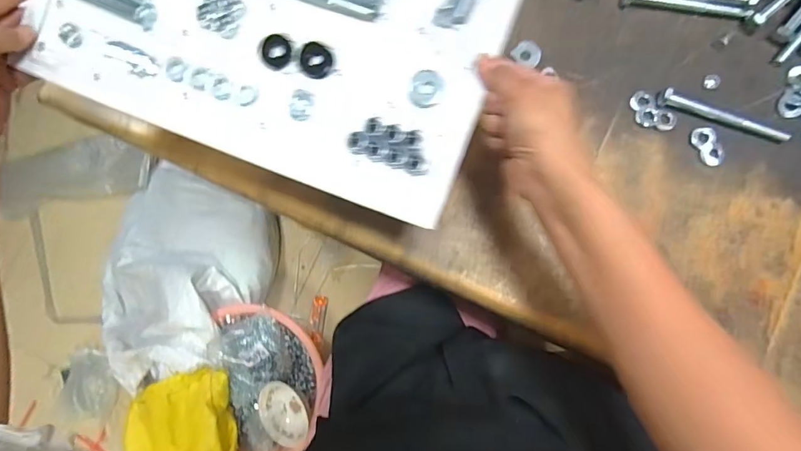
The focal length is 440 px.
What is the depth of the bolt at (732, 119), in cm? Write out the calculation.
Endpoints: (659, 94), (784, 142)
True size: about 12.3 cm
Size in pixels = sqrt((784 - 659)^2 + (142 - 94)^2) = 134 px
Depth = focal length * true size / size in pixels = 440 * 12.3 / 134 = 40.4 cm
